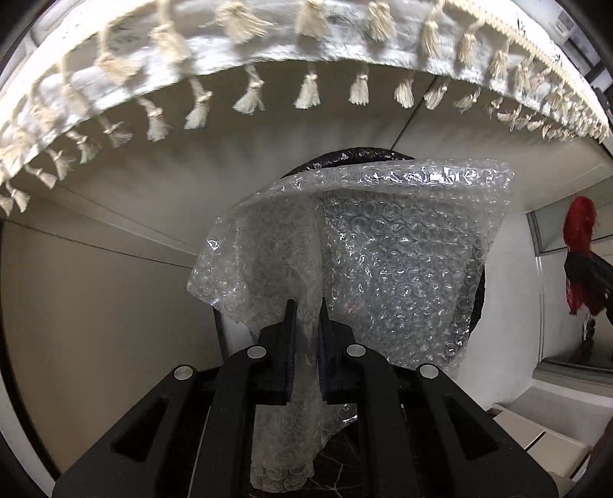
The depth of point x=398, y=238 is 127 mm.
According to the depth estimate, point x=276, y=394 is 65 mm from the camera.
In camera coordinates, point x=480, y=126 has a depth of 192 mm.
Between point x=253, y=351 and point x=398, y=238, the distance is 97 mm.
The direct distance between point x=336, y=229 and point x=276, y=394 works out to 95 mm.
